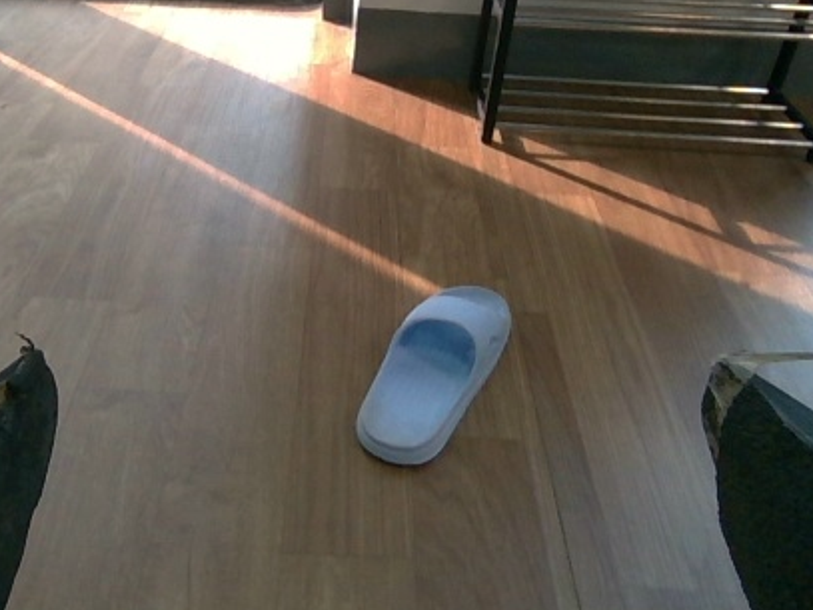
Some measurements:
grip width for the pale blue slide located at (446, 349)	3.5in
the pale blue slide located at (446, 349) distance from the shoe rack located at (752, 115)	32.0in
